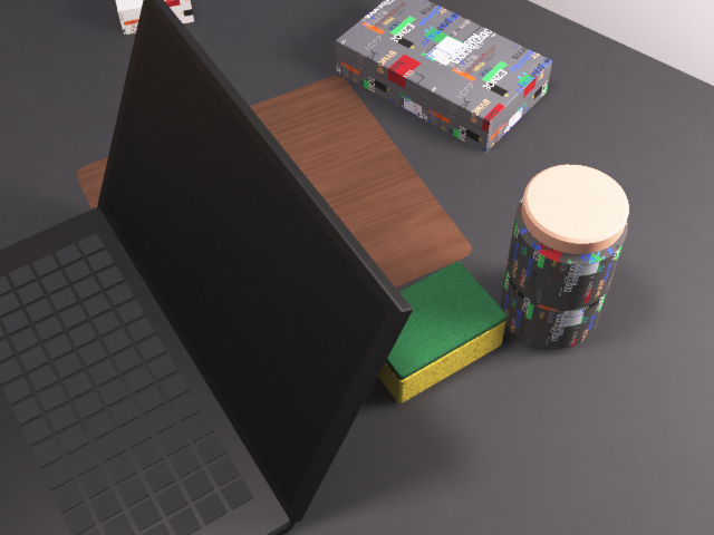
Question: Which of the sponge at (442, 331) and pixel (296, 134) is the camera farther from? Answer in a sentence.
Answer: It's pixel (296, 134).

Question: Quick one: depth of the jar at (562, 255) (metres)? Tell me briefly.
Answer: Roughly 0.615 meters from the viewpoint.

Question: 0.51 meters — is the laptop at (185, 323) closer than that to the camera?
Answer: No.

